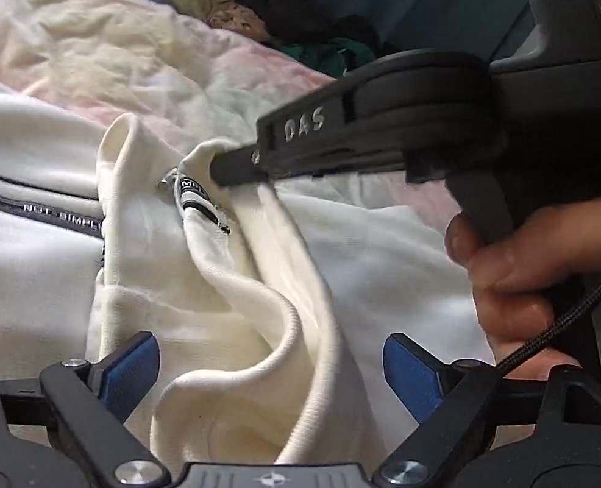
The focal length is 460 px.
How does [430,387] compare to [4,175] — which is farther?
[4,175]

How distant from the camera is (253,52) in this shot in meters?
0.533

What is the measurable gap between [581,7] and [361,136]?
7.2cm

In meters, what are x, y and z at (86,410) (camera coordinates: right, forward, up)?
(-0.040, 0.075, -0.032)

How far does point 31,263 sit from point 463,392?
147 millimetres

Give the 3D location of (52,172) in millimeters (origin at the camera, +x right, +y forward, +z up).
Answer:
(-123, 200, 35)

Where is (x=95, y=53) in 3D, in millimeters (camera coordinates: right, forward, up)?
(-185, 359, 174)

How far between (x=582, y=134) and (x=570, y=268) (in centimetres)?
3.9

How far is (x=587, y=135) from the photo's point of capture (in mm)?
102

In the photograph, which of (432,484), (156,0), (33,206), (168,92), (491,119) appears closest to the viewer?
(432,484)

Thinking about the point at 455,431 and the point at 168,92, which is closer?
the point at 455,431

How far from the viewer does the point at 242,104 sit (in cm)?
45.3

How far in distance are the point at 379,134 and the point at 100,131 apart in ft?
0.631

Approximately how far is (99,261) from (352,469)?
141 millimetres

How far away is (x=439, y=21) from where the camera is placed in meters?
1.709

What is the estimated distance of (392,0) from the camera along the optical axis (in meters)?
1.586

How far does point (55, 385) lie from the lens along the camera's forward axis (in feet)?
0.269

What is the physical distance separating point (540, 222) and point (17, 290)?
0.171 metres

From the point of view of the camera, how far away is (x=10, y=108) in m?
0.197

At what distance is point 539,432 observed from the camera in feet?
0.221

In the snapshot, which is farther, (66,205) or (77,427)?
(66,205)

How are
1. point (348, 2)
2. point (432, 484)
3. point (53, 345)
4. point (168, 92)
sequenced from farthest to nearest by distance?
point (348, 2) → point (168, 92) → point (53, 345) → point (432, 484)

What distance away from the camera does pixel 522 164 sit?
12.1cm
